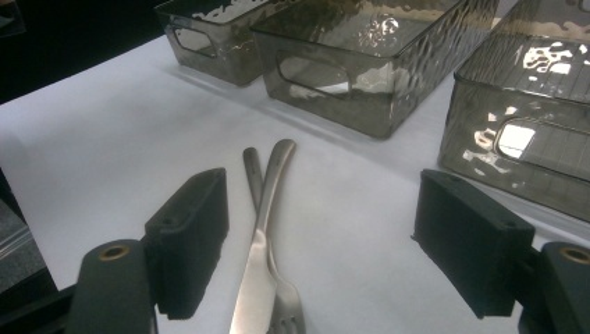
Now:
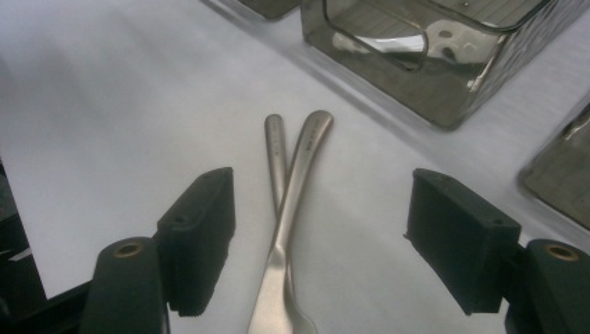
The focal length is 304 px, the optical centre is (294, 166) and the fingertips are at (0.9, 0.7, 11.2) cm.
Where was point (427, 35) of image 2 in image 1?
[348, 72]
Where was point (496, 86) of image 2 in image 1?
[409, 103]
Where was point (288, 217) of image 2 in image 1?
[266, 210]
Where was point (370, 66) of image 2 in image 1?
[320, 105]
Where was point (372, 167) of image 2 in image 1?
[329, 172]
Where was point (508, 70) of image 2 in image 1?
[415, 91]
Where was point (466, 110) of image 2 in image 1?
[392, 122]
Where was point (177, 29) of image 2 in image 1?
[168, 101]
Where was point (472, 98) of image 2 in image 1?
[392, 111]
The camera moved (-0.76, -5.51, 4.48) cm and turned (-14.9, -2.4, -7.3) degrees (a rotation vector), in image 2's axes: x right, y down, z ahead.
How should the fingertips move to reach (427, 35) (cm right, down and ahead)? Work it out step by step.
In image 1: (348, 72)
Lens distortion: small
With the camera's turn undone = (348, 72) rotated by (14.9, 2.4, 7.3) degrees = (387, -16)
Shift in y = -16 - 35 = -51 px
Pixels from centre = -16 - 166 = -182 px
Depth = (focal length · move down - pixels from centre · move ahead) / shift = (304 · (-5.51) - (-182) · 4.48) / (-51) = (-1675.04 - (-815.36)) / (-51) = -859.68 / (-51) = 16.9 cm
Right of the camera = (x - centre x) · depth / focal length = (427 - 294) · 16.9 / 304 = 7.4 cm
Down from the camera = (y - centre y) · depth / focal length = (35 - 166) · 16.9 / 304 = -7.3 cm
From the fingertips = (right, down, depth) - fingertips = (7.4, -7.3, 16.9) - (0.9, 0.7, 11.2) = (6.5, -8.0, 5.7) cm
Is that point where the fingertips would close? no
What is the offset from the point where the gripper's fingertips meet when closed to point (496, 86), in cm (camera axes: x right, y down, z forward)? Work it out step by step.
In image 1: (409, 103)
Lens distortion: small
With the camera's turn undone = (409, 103) rotated by (14.9, 2.4, 7.3) degrees = (448, 30)
Shift in y = 30 - 86 = -56 px
Pixels from centre = 30 - 166 = -136 px
Depth = (focal length · move down - pixels from centre · move ahead) / shift = (304 · (-5.51) - (-136) · 4.48) / (-56) = (-1675.04 - (-609.28)) / (-56) = -1065.76 / (-56) = 19.0 cm
Right of the camera = (x - centre x) · depth / focal length = (496 - 294) · 19.0 / 304 = 12.6 cm
Down from the camera = (y - centre y) · depth / focal length = (86 - 166) · 19.0 / 304 = -5.0 cm
From the fingertips = (right, down, depth) - fingertips = (12.6, -5.0, 19.0) - (0.9, 0.7, 11.2) = (11.7, -5.7, 7.8) cm
Is that point where the fingertips would close? no
